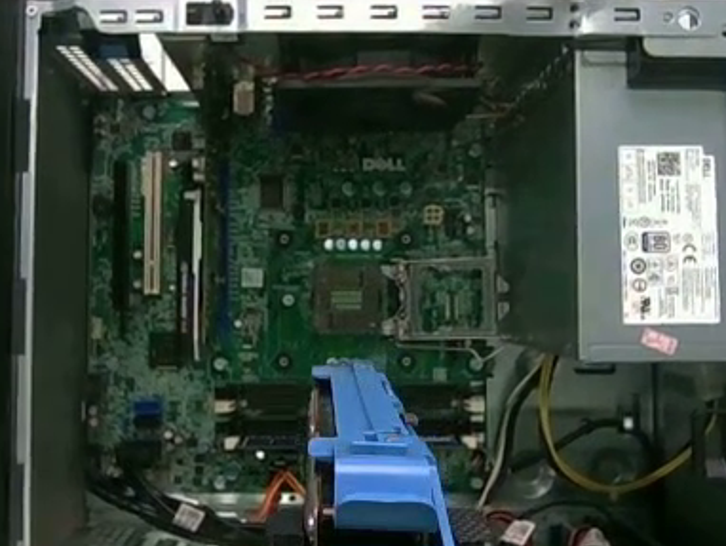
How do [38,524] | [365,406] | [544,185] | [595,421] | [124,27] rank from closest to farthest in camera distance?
[365,406]
[124,27]
[38,524]
[544,185]
[595,421]

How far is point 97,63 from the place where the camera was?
392 millimetres

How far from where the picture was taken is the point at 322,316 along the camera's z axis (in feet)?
1.517

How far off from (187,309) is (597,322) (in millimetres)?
202

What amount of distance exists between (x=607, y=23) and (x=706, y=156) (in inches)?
2.89

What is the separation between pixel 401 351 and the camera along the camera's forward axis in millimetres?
468

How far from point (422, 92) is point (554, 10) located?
0.065 metres

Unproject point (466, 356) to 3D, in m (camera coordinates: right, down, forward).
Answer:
(0.063, 0.051, 0.470)

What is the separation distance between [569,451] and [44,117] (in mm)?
360

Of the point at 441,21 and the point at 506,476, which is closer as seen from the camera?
the point at 441,21

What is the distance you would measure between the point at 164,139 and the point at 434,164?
0.169m

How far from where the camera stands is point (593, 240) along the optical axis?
33.2 cm

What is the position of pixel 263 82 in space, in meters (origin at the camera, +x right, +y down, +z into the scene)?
(-0.060, -0.114, 0.446)

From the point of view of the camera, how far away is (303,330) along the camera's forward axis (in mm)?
465

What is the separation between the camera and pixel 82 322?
0.441 m

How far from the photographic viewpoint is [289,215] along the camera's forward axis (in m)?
0.466

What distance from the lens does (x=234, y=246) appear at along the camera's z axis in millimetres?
463

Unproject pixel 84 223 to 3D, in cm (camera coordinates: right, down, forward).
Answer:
(-16.6, -3.0, 44.0)

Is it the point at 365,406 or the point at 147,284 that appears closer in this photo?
the point at 365,406

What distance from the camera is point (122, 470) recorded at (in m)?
0.412

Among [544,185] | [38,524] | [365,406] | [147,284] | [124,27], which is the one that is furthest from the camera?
[147,284]

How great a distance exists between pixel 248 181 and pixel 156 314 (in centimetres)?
10.0

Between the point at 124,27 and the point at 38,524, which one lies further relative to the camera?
the point at 38,524
